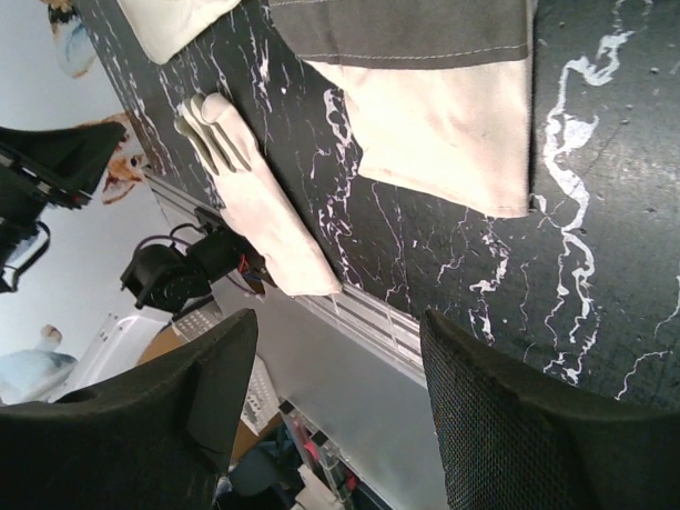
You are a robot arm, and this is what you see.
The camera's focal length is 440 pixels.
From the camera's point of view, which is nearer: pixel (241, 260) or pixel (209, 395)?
Pixel (209, 395).
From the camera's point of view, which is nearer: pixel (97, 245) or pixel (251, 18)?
Pixel (251, 18).
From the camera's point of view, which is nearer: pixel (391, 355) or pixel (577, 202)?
Pixel (577, 202).
